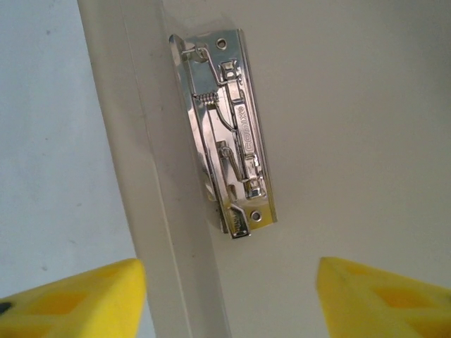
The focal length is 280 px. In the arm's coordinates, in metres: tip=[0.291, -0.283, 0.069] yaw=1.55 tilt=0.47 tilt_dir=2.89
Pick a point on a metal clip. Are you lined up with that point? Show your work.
Metal clip: at (229, 134)
Where the gripper would land: (219, 236)
Offset right in the picture ≈ 0.006 m
Offset up in the picture ≈ 0.052 m
Picture right, in the arm's axes = (cos(yaw), sin(yaw)) = (cos(1.55), sin(1.55)) = (0.021, 1.000)
Picture up, in the arm's axes = (-sin(yaw), cos(yaw)) = (-1.000, 0.021)
Move = offset right * picture right + offset up * picture up = 0.006 * (0.021, 1.000) + 0.052 * (-1.000, 0.021) = (-0.052, 0.007) m
Goal = tip + move = (0.291, -0.283) + (-0.052, 0.007) = (0.239, -0.276) m
Distance to move = sqrt((-0.052)^2 + 0.007^2) = 0.052 m
Lined up (within 0.02 m)? 0.052 >= 0.02, so no
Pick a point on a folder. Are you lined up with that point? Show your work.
Folder: at (338, 141)
Where the gripper would land: (219, 236)
Offset right in the picture ≈ 0.065 m
Offset up in the picture ≈ 0.049 m
Picture right, in the arm's axes = (cos(yaw), sin(yaw)) = (cos(1.55), sin(1.55)) = (0.021, 1.000)
Picture up, in the arm's axes = (-sin(yaw), cos(yaw)) = (-1.000, 0.021)
Move = offset right * picture right + offset up * picture up = 0.065 * (0.021, 1.000) + 0.049 * (-1.000, 0.021) = (-0.048, 0.066) m
Goal = tip + move = (0.291, -0.283) + (-0.048, 0.066) = (0.243, -0.217) m
Distance to move = sqrt((-0.048)^2 + 0.066^2) = 0.082 m
Lined up (within 0.02 m)? 0.082 >= 0.02, so no
